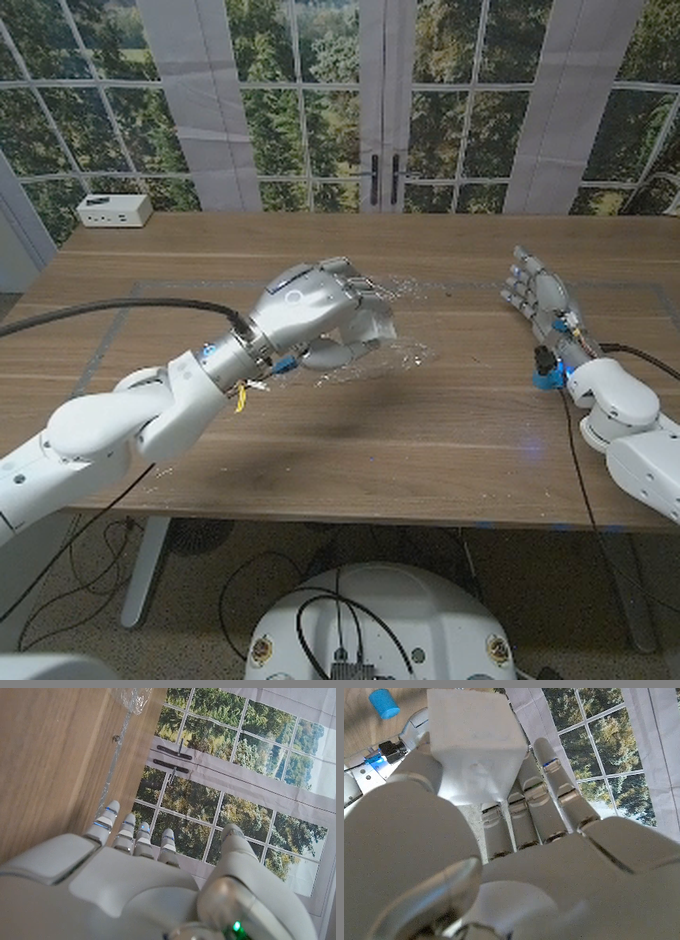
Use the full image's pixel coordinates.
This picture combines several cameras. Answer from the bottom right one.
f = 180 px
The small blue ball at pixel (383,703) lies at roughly 34 centimetres from the camera.
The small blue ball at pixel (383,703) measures 4 centimetres across.
